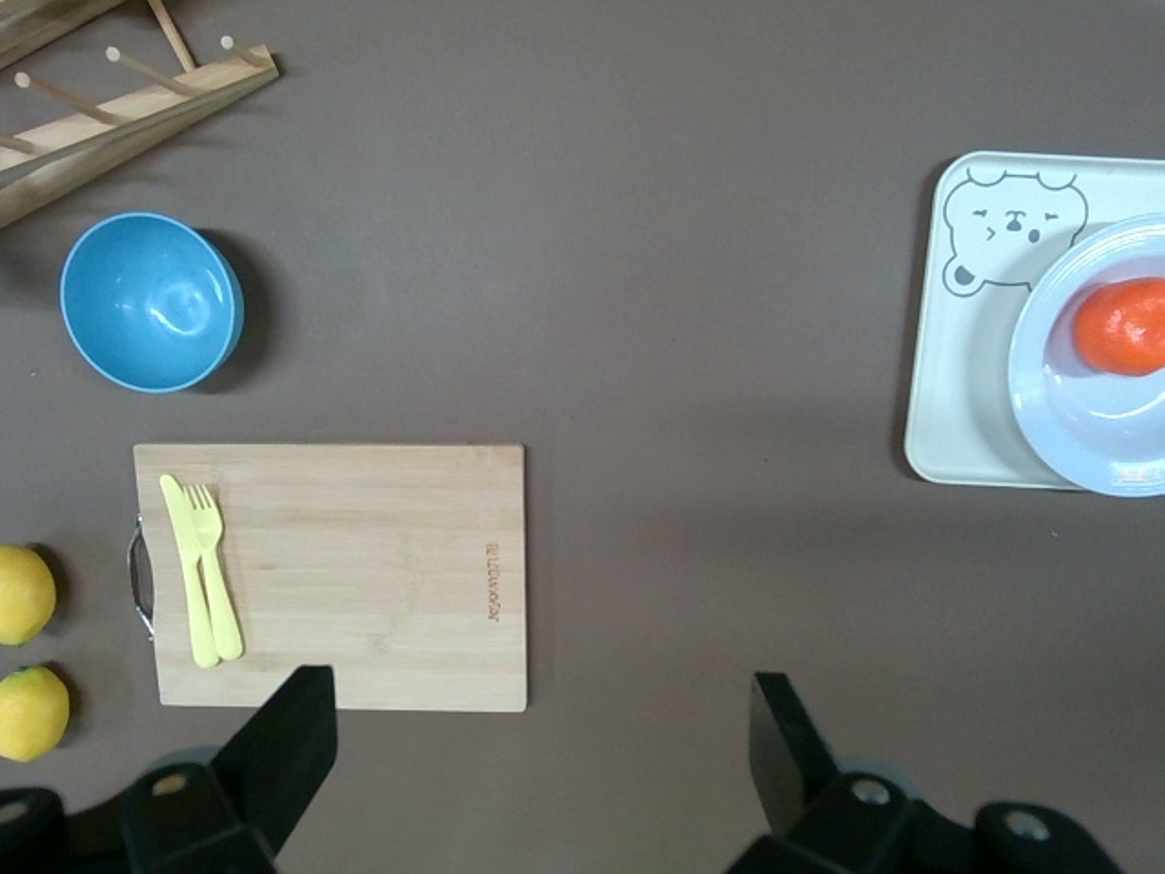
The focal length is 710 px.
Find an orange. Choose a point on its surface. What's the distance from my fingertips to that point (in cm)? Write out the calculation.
Where the fingertips would meet: at (544, 711), depth ≈ 16.4 cm
Orange: at (1118, 328), depth ≈ 52.7 cm
Ahead = object depth - fingertip depth = 52.7 - 16.4 = 36.3 cm
Right of the fingertips ≈ 41.0 cm
Down from the fingertips ≈ -15.0 cm
Straight-line distance = sqrt(ahead^2 + right^2 + down^2) = sqrt(36.3^2 + 41.0^2 + (-15.0)^2) = 56.8 cm
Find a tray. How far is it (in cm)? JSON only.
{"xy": [1013, 210], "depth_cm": 56.0}
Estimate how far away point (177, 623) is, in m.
0.62
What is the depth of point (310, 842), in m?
0.66
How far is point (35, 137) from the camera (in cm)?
51.6
